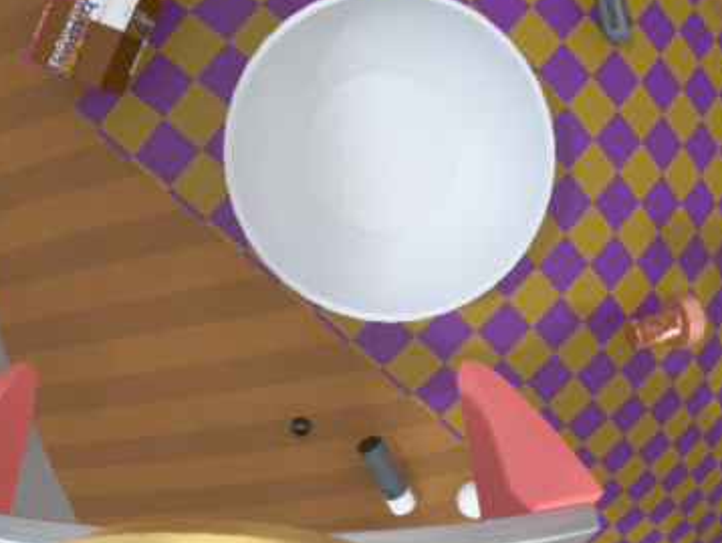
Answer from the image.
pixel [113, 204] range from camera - 21.8 centimeters
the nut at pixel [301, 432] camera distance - 25.7 centimeters
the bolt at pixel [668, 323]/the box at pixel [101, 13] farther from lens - the bolt
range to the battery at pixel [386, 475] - 25.7 centimeters
